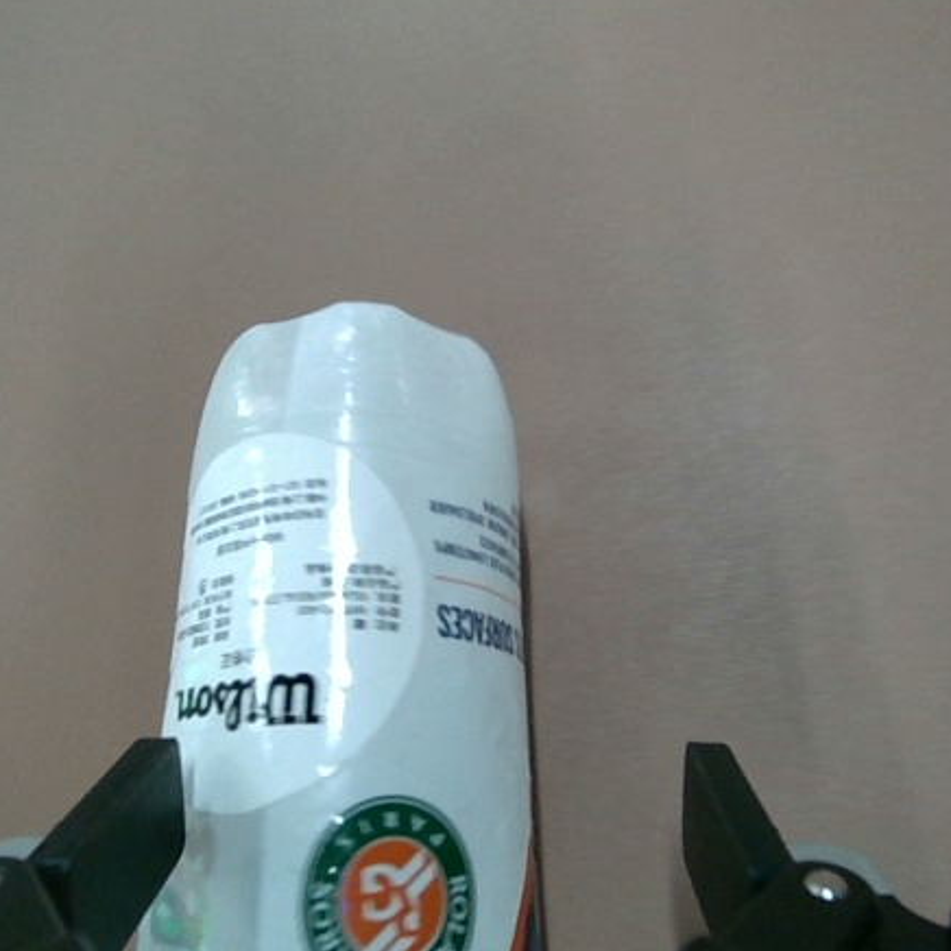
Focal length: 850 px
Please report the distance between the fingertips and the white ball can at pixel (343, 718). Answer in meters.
0.030 meters.
